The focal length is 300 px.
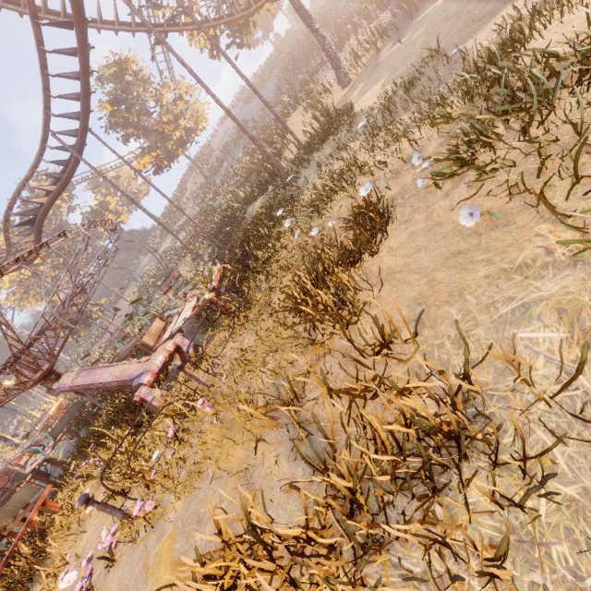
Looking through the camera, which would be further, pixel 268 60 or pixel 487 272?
pixel 268 60

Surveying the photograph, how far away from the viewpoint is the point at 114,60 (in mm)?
27641

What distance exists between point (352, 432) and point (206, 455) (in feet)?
7.50

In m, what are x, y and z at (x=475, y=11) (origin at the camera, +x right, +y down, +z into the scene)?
(4.67, -7.39, 7.69)

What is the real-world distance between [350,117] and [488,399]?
10865 mm

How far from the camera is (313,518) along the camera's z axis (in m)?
2.12

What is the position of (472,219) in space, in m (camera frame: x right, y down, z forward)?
(1.61, -0.69, 2.69)

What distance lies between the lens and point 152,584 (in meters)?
2.92

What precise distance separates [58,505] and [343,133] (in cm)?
1286

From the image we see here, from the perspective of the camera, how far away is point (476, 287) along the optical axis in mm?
2414

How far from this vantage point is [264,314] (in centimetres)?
569

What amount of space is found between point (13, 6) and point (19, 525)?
23.5m

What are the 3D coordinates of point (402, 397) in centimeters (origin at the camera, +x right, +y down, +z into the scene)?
(73, 69, 201)

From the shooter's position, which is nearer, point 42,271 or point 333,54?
point 333,54

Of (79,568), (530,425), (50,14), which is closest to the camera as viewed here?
(530,425)

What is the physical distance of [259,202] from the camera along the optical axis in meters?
16.7

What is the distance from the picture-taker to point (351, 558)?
6.26 ft

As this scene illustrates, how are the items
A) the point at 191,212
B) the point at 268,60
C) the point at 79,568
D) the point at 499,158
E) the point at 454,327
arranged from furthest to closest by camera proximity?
the point at 268,60
the point at 191,212
the point at 79,568
the point at 499,158
the point at 454,327

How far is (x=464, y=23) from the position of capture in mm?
7793

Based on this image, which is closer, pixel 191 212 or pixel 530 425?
pixel 530 425

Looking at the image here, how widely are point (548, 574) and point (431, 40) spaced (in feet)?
41.6

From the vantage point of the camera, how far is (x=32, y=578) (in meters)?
5.25

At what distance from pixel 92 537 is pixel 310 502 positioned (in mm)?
4613
